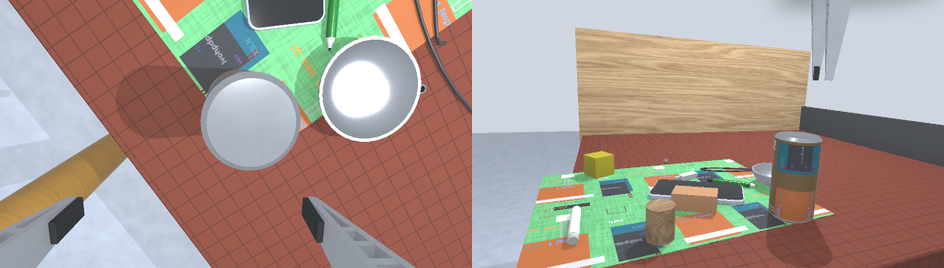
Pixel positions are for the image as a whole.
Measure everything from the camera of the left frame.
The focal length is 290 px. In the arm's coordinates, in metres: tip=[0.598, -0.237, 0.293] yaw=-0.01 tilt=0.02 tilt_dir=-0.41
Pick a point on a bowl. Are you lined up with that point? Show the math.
Bowl: pixel (369, 89)
Spot straight below the gripper: (209, 117)
Gap right in the image ≈ 0.170 m
Gap up in the image ≈ 0.033 m
Image right, in the arm's axes = (cos(yaw), sin(yaw)) = (cos(-0.01), sin(-0.01)) = (1.000, -0.010)
Image up, in the arm's axes = (-sin(yaw), cos(yaw)) = (0.010, 1.000)
Move = gap right × image right + gap up × image up = 0.170 × (1.000, -0.010) + 0.033 × (0.010, 1.000) = (0.170, 0.031) m
New position = tip + move = (0.598, -0.237) + (0.170, 0.031) = (0.768, -0.206) m
Length of the move = √(0.170² + 0.031²) = 0.173 m
Lined up (within 0.02 m)? 0.173 ≥ 0.02, so no
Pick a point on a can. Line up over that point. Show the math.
Can: pixel (249, 119)
Spot straight below the gripper: (209, 117)
Gap right in the image ≈ 0.029 m
Gap up in the image ≈ 0.020 m
Image right, in the arm's axes = (cos(yaw), sin(yaw)) = (cos(-0.01), sin(-0.01)) = (1.000, -0.010)
Image up, in the arm's axes = (-sin(yaw), cos(yaw)) = (0.010, 1.000)
Move = gap right × image right + gap up × image up = 0.029 × (1.000, -0.010) + 0.020 × (0.010, 1.000) = (0.029, 0.020) m
New position = tip + move = (0.598, -0.237) + (0.029, 0.020) = (0.627, -0.217) m
Length of the move = √(0.029² + 0.020²) = 0.035 m
Lined up already (within 0.02 m)? 0.035 ≥ 0.02, so no
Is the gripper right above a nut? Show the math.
Nut: pixel (423, 89)
Spot straight below the gripper: (209, 117)
Gap right in the image ≈ 0.231 m
Gap up in the image ≈ 0.033 m
Image right, in the arm's axes = (cos(yaw), sin(yaw)) = (cos(-0.01), sin(-0.01)) = (1.000, -0.010)
Image up, in the arm's axes = (-sin(yaw), cos(yaw)) = (0.010, 1.000)
Move = gap right × image right + gap up × image up = 0.231 × (1.000, -0.010) + 0.033 × (0.010, 1.000) = (0.231, 0.031) m
New position = tip + move = (0.598, -0.237) + (0.231, 0.031) = (0.829, -0.206) m
Length of the move = √(0.231² + 0.031²) = 0.233 m
Lined up (within 0.02 m)? 0.233 ≥ 0.02, so no
